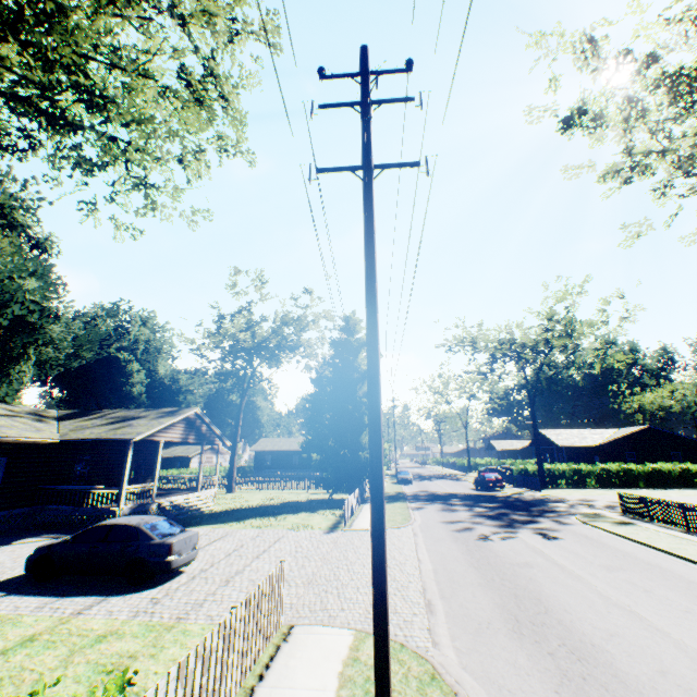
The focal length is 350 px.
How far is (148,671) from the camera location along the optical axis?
6004mm

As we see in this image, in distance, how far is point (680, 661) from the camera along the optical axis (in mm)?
6125

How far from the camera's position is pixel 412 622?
761cm

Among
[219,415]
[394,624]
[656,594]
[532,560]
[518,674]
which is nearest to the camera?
[518,674]

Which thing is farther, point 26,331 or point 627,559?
point 26,331

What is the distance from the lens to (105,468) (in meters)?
22.8

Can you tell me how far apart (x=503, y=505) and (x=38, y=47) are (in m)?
30.2

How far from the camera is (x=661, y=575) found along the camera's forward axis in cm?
1048

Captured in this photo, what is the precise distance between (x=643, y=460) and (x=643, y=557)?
129ft

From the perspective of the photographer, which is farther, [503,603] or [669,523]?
[669,523]

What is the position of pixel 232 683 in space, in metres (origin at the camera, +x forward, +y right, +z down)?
(5.17, -1.72, 4.97)

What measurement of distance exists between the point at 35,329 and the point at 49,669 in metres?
28.7

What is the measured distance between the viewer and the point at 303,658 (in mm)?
6172

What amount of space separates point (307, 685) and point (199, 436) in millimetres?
22126

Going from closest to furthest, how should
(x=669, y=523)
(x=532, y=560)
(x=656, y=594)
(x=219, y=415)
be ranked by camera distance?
1. (x=656, y=594)
2. (x=532, y=560)
3. (x=669, y=523)
4. (x=219, y=415)

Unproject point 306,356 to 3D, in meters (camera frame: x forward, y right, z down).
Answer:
(33.91, -4.08, 0.79)

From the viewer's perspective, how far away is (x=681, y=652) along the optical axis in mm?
6395

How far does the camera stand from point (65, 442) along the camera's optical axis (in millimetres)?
20156

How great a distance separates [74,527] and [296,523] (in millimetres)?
11148

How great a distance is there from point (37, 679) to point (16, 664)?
842mm

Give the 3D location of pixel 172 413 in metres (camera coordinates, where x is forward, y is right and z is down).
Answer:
(22.66, -11.43, 4.21)

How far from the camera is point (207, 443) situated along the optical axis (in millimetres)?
28484

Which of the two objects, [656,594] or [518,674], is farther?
[656,594]
